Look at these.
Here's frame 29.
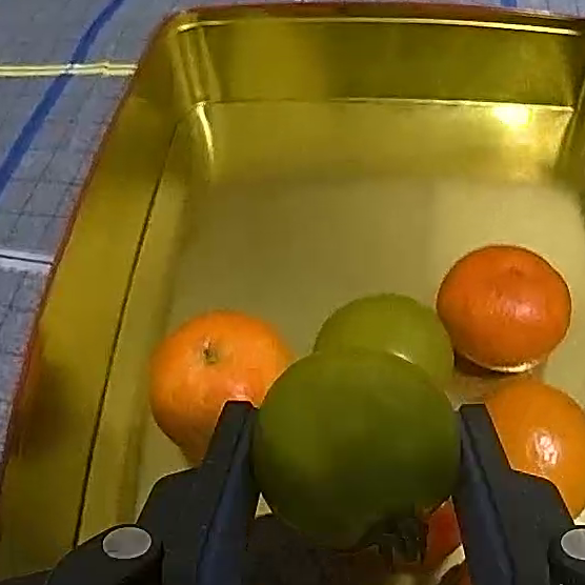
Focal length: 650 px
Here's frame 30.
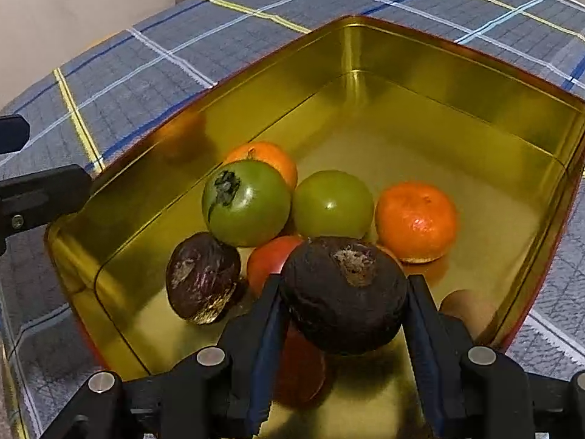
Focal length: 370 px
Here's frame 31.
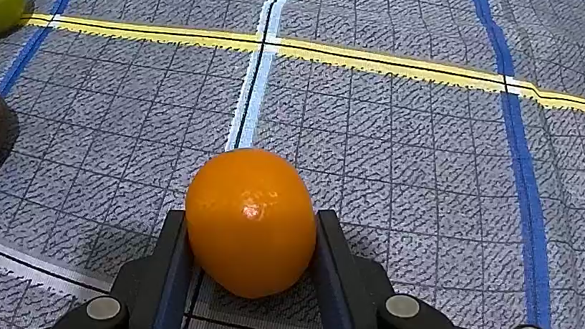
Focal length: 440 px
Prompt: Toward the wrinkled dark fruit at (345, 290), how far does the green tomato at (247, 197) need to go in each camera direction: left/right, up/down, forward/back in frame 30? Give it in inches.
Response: 1.4 in to the right, 1.0 in down, 1.3 in back

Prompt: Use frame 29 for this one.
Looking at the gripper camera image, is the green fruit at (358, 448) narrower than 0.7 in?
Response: no

